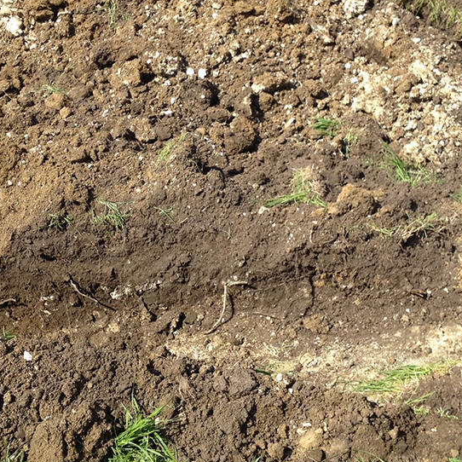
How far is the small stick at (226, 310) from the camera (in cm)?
342.0
